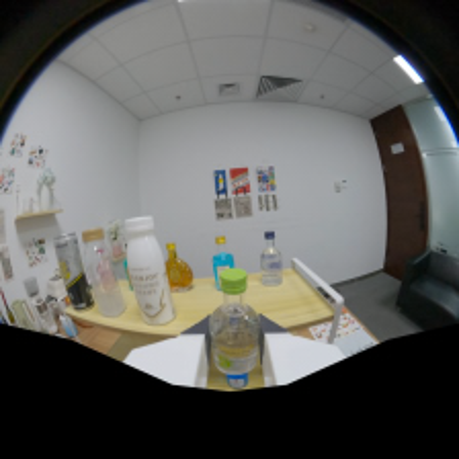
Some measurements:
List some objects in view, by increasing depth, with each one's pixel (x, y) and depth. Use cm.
white bottle: [146, 265]; 19.9 cm
clear glass bottle: [97, 257]; 20.9 cm
clear glass bottle: [271, 261]; 30.1 cm
clear glass bottle: [224, 259]; 30.7 cm
clear glass bottle: [179, 275]; 31.5 cm

